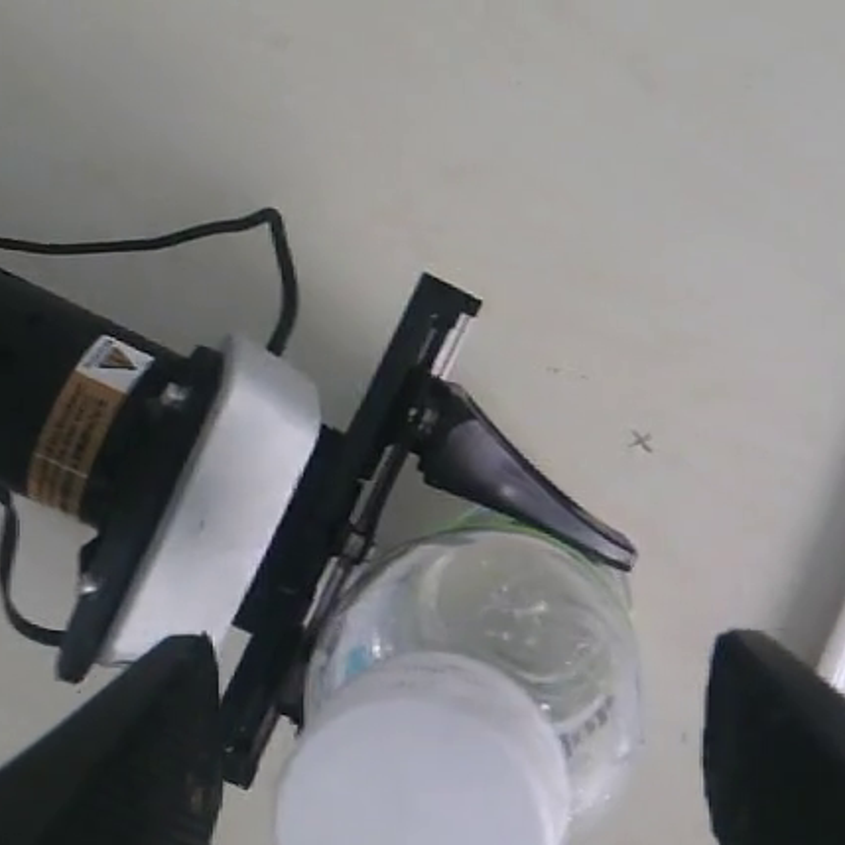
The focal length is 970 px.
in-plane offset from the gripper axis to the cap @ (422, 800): left by 0.2 inches and down by 0.6 inches
